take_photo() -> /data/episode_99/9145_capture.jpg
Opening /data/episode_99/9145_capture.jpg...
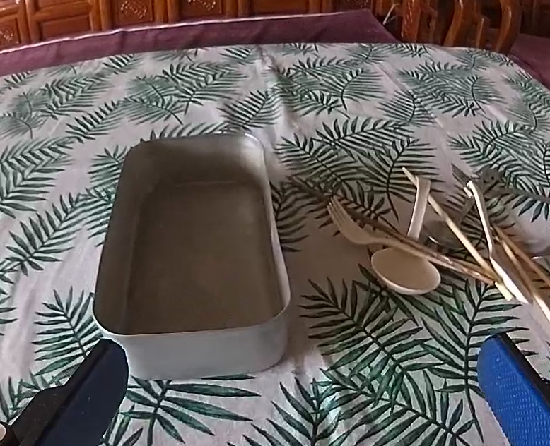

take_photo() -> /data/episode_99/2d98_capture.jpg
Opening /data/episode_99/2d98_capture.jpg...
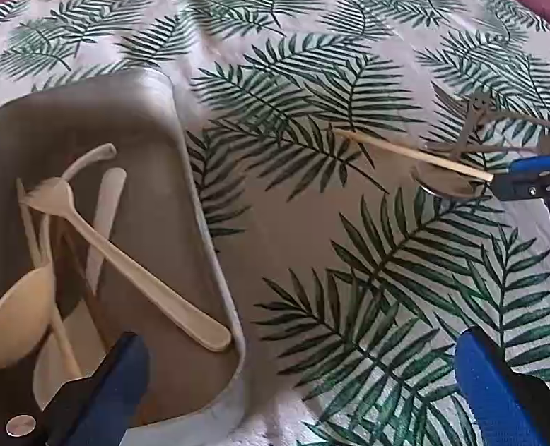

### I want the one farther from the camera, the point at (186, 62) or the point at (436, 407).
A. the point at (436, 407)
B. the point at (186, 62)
B

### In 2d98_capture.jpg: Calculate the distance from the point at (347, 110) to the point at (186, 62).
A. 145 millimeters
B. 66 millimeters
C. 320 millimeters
A

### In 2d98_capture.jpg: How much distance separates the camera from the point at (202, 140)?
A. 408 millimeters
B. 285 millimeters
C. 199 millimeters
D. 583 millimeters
B

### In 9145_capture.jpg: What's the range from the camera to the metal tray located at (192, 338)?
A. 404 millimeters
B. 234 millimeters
B

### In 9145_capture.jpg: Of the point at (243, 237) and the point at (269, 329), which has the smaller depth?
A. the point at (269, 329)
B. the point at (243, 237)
A

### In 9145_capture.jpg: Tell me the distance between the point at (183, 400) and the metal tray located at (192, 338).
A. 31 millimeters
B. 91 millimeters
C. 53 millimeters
C

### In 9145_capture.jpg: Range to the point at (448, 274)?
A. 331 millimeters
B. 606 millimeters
A

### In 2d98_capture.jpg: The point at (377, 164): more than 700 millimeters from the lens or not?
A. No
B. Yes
A

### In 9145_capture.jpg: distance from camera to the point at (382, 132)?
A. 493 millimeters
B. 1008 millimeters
A

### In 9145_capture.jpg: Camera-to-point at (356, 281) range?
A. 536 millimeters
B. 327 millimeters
B

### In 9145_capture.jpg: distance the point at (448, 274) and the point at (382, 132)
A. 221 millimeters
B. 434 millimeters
A

